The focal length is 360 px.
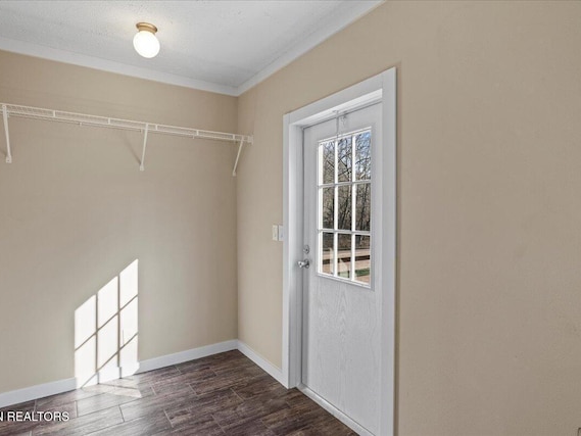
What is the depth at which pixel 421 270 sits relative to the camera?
1611mm

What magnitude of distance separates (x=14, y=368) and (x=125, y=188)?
140 centimetres

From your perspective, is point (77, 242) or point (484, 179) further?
point (77, 242)

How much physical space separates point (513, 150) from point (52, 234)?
2.81 meters

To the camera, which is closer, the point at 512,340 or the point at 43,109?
the point at 512,340

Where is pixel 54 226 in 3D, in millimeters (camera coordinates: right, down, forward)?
(-1651, 58, 2559)

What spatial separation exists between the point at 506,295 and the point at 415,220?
1.62 feet

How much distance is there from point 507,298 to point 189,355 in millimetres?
2617

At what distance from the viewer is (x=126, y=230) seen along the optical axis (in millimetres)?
2820

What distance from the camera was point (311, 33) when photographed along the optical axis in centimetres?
226

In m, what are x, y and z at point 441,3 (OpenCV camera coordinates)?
(0.65, -0.92, 1.51)

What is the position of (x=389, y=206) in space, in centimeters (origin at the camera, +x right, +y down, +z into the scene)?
(49, -6, 173)

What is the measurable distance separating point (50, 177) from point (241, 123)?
5.04 ft

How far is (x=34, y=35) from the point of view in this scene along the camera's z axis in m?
2.36

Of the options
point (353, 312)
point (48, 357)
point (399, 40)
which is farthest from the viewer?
point (48, 357)

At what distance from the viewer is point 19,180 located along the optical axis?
2445 millimetres

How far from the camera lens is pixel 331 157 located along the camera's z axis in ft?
7.61

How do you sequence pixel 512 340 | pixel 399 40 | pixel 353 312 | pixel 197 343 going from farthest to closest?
pixel 197 343
pixel 353 312
pixel 399 40
pixel 512 340

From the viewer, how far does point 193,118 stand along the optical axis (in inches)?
122

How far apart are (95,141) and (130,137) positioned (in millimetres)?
243

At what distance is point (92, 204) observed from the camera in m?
2.69

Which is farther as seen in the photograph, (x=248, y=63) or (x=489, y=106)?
(x=248, y=63)

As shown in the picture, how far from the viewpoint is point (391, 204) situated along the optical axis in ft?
5.65
